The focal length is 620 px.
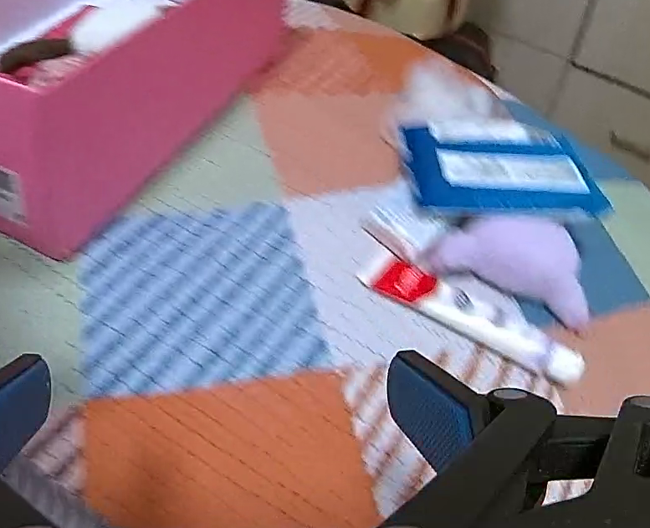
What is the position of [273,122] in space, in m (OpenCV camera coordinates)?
(-0.036, -0.102, 0.441)

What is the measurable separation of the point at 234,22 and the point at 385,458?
0.285 metres

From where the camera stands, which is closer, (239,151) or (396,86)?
(239,151)

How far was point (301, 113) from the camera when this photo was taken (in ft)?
1.491

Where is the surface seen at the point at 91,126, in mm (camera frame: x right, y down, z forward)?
(-112, -67, 282)

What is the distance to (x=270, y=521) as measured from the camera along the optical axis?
0.811 feet

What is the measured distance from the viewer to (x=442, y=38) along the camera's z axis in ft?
2.998

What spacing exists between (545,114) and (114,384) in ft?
3.437

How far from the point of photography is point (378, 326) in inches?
13.13

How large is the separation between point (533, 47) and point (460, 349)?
34.63 inches

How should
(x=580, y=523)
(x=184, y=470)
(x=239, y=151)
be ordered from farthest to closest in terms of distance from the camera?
(x=239, y=151)
(x=184, y=470)
(x=580, y=523)

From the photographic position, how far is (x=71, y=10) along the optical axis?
1.633ft

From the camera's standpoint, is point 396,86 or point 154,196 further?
point 396,86

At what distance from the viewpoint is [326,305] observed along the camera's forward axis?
336 millimetres

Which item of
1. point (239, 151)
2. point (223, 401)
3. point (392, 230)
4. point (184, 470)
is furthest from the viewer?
point (239, 151)

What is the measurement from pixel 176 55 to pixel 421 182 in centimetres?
15.7

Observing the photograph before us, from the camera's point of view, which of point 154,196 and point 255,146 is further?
point 255,146

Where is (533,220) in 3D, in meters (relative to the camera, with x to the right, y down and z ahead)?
(0.127, -0.024, 0.363)

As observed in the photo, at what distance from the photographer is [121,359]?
0.285 meters

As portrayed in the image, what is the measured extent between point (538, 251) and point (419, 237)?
73 mm

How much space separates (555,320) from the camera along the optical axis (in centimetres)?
36.3

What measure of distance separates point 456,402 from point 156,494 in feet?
0.573

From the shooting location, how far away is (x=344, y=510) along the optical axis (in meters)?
0.258
